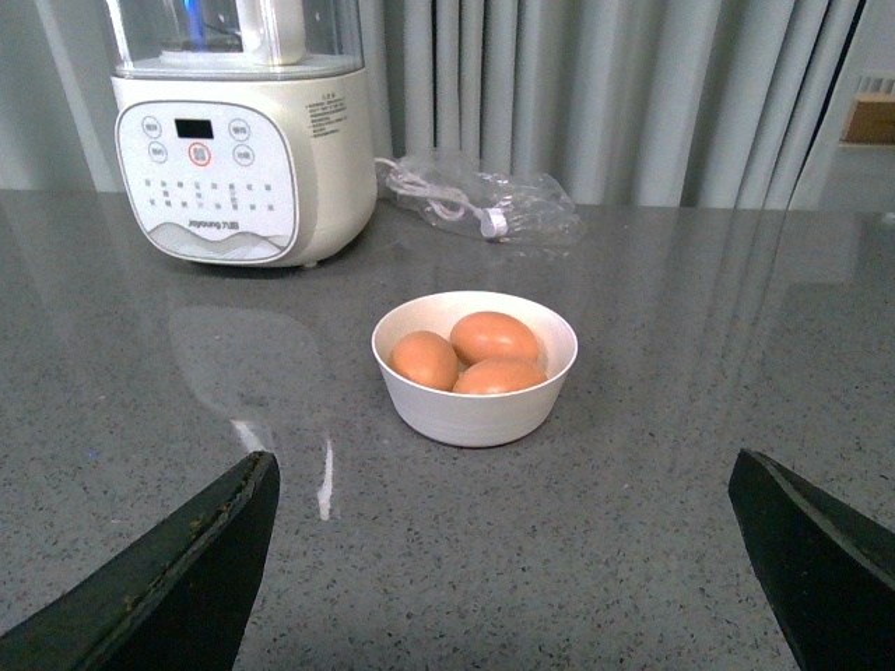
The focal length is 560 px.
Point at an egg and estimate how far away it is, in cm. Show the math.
Pixel: (501, 373)
Endpoints: (460, 375), (546, 375)
Apparent size = 546 - 460 = 86 px
Real size: about 4.7 cm
Distance = focal length * real size / apparent size = 560 * 4.7 / 86 = 30.6 cm
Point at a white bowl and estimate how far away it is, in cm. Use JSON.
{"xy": [464, 420], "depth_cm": 28.9}
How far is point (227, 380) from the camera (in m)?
0.367
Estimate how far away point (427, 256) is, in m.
0.557
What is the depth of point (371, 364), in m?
0.385
